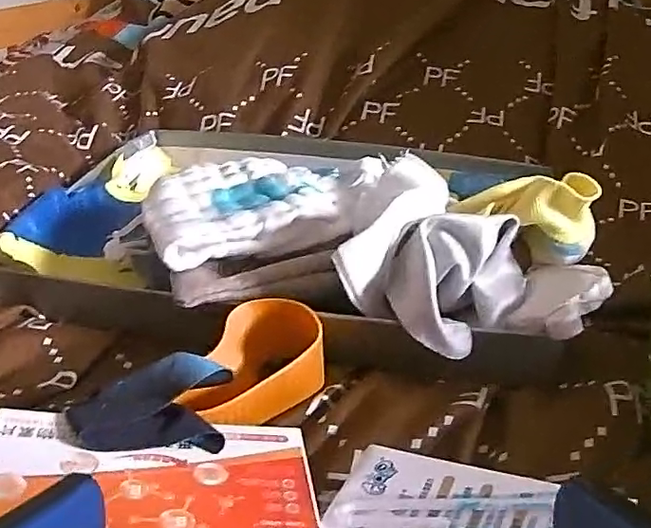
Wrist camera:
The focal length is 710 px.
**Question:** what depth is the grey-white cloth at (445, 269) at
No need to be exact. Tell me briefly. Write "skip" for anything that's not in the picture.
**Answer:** The depth of the grey-white cloth at (445, 269) is 347mm.

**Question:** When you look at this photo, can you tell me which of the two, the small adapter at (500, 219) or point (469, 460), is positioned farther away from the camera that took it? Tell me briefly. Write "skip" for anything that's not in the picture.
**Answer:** skip

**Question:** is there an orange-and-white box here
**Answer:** Yes.

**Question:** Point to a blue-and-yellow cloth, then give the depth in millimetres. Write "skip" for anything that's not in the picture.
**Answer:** (65, 227), 487mm

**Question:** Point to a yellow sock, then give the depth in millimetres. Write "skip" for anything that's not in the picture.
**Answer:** (559, 212), 363mm

